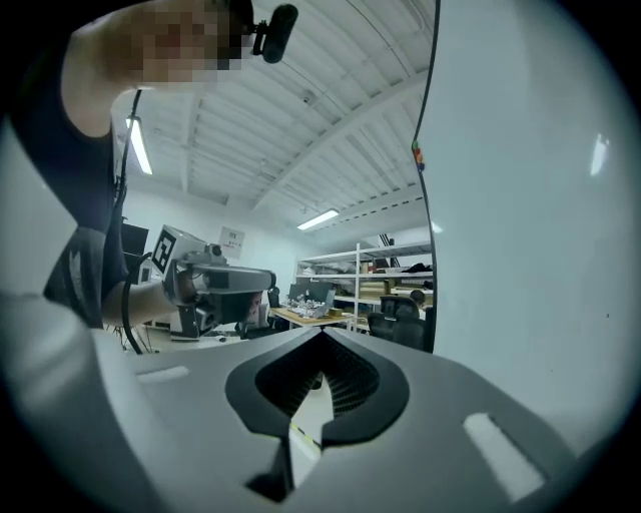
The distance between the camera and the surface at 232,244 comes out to 2.76 m.
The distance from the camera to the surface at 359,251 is 2.50 m.
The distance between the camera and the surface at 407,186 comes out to 2.21 m.
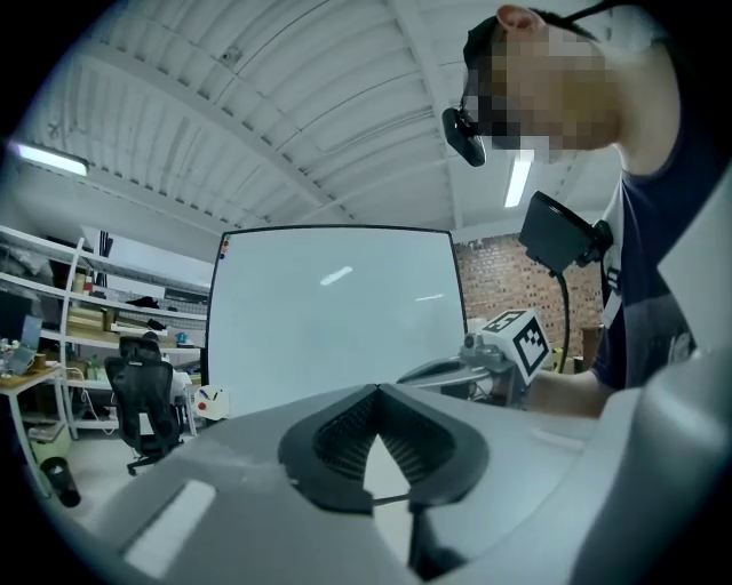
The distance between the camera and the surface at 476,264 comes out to 2.16 m.
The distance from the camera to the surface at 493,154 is 1.24 m.
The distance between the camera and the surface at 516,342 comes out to 0.15 m.
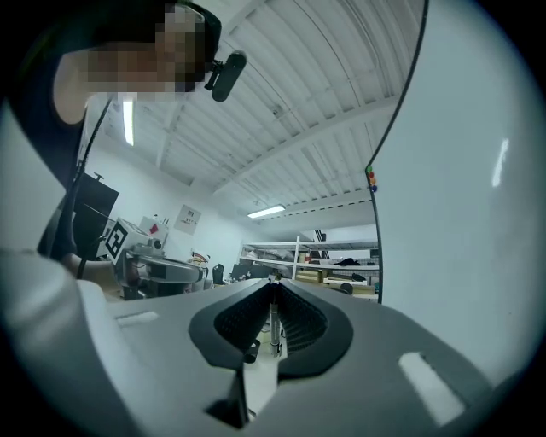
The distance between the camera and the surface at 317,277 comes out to 1.99 m.
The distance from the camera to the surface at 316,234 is 4.89 m.
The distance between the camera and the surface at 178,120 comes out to 1.45 m.
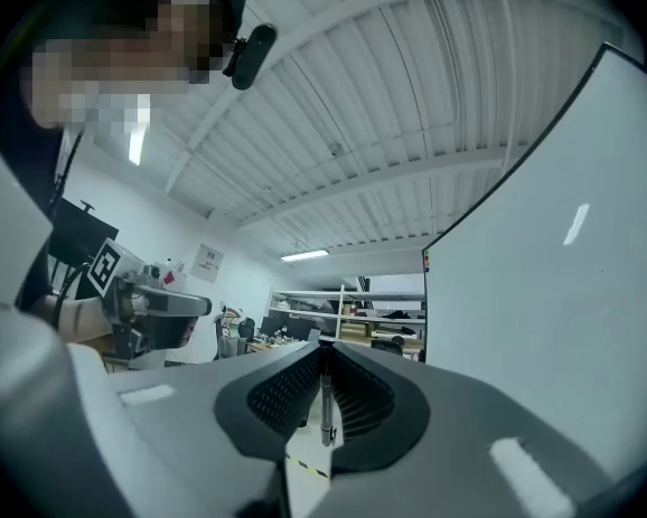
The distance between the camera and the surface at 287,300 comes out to 4.13 m.
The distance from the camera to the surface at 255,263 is 3.56 m.
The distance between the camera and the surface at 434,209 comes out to 2.07 m.
